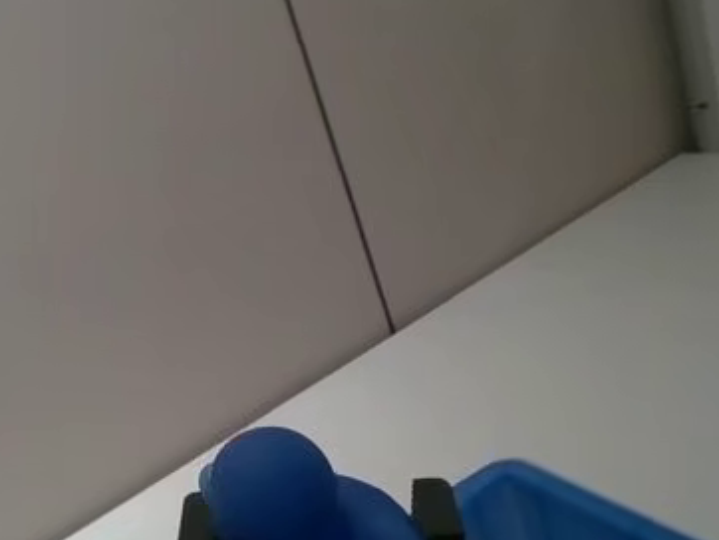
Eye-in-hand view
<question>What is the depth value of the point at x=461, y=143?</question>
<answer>27.5 inches</answer>
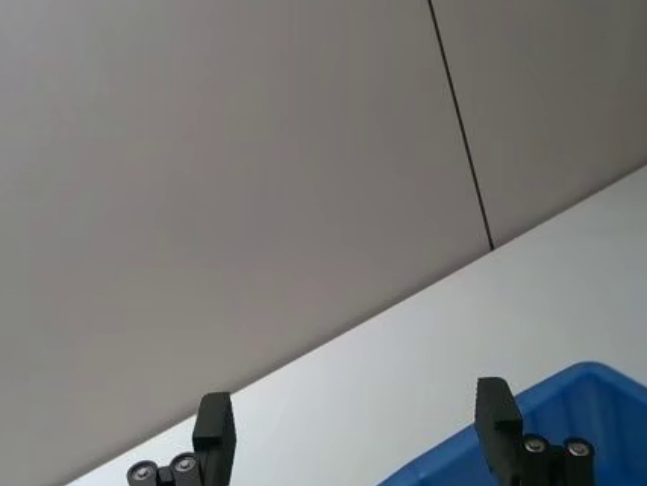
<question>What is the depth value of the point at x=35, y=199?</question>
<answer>18.1 inches</answer>
